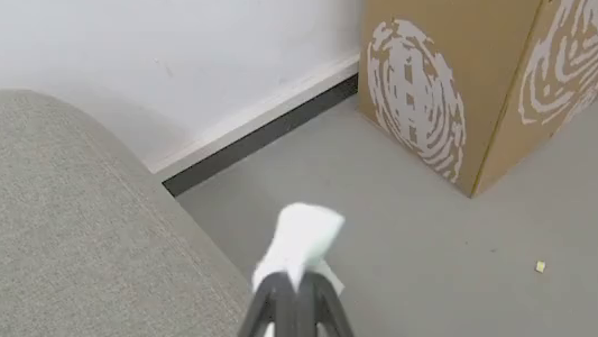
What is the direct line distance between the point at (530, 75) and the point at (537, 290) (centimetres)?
~26.5 cm

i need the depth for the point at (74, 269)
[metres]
~0.327 m

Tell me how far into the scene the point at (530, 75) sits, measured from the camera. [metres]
~0.643 m

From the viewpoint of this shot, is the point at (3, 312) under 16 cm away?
No

